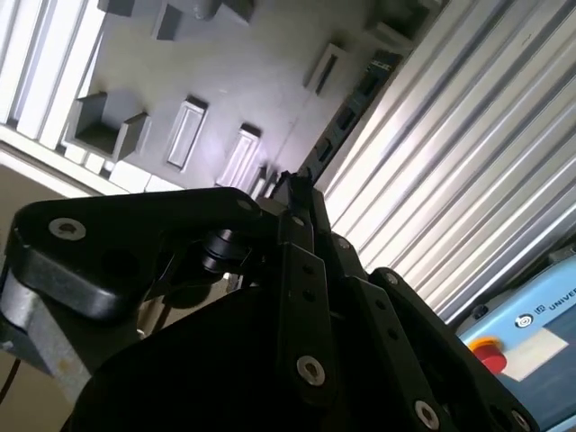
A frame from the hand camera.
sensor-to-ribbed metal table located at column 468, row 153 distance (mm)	306
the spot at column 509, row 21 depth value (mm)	262
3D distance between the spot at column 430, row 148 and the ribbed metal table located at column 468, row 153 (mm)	34
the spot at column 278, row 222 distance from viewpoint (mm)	112
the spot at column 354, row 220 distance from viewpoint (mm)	334
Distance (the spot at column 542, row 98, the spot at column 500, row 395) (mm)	293
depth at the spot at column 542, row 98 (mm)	286
